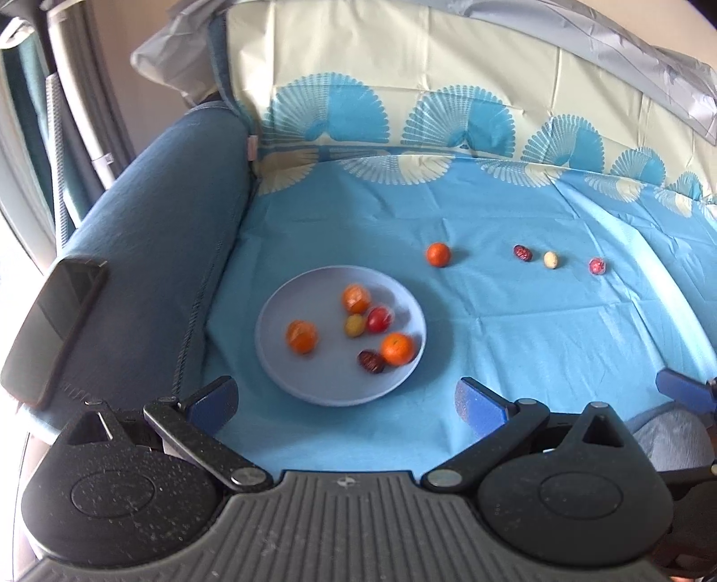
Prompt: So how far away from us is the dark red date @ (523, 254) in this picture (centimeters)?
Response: 48.5 centimeters

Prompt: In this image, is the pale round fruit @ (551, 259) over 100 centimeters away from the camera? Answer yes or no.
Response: no

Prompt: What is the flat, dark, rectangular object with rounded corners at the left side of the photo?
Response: A smartphone

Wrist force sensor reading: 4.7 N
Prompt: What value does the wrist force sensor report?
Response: The wrist force sensor reports 4.7 N.

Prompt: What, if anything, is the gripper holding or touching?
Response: The gripper is not holding or touching anything.

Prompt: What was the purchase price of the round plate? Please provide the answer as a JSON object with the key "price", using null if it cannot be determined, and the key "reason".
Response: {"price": null, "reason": "The price of the plate cannot be determined from the photo."}

